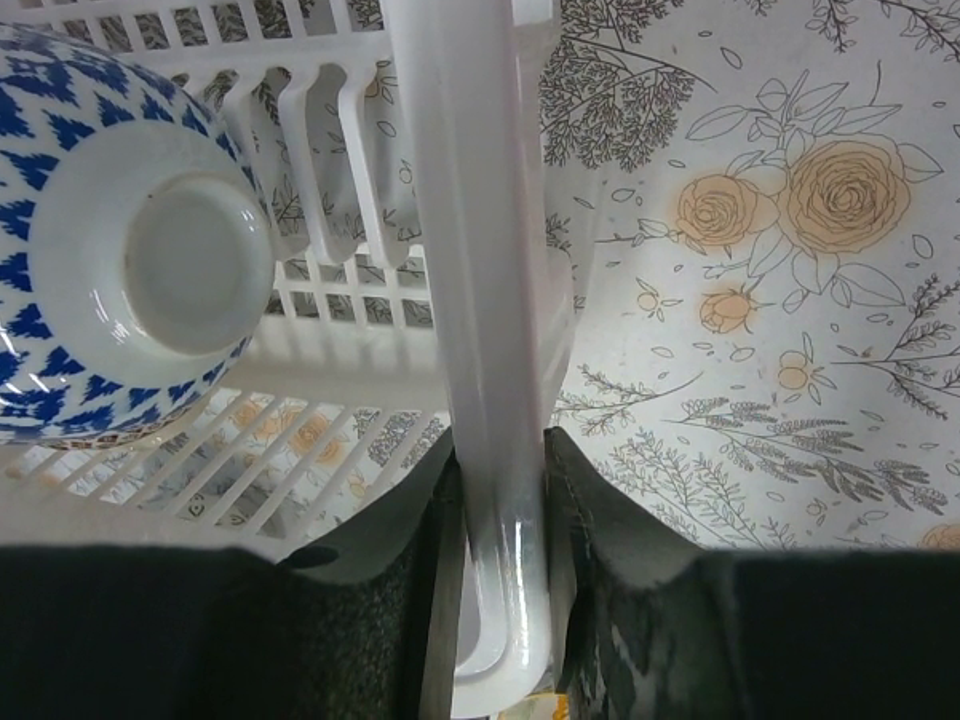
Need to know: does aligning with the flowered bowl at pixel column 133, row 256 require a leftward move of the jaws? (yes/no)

yes

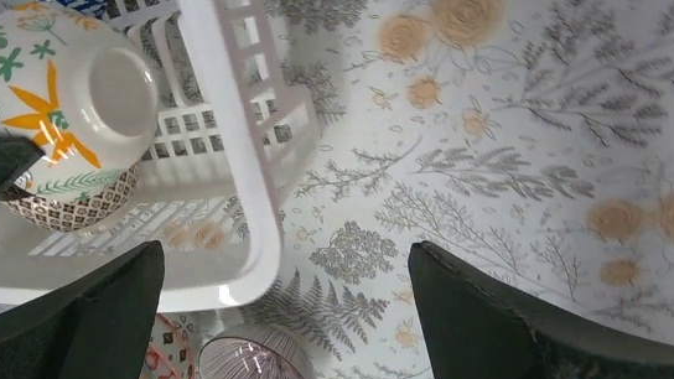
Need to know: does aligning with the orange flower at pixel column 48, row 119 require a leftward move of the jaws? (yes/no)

yes

